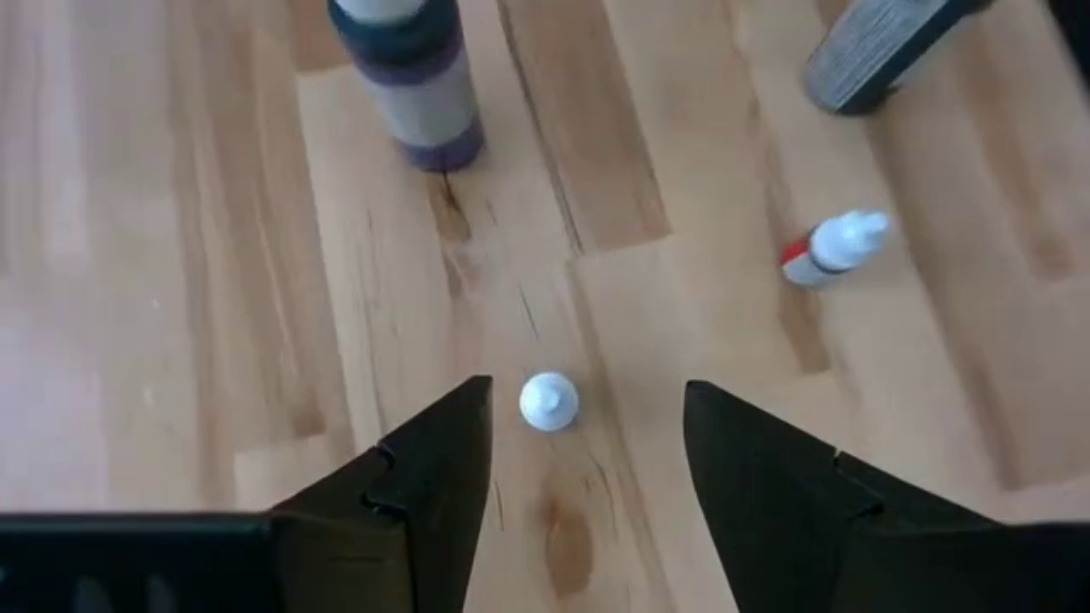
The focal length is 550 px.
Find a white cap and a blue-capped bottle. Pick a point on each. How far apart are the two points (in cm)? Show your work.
White cap: at (550, 397), depth ≈ 16.1 cm
Blue-capped bottle: at (399, 33), depth ≈ 14.2 cm
Difference across the image ≈ 10.5 cm
Depth difference = 16.1 - 14.2 = 1.9 cm
Total distance = sqrt(difference across the image^2 + depth difference^2) = sqrt(10.5^2 + 1.9^2) = 10.7 cm
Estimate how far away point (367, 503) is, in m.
0.06
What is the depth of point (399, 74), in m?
0.16
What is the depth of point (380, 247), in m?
0.21
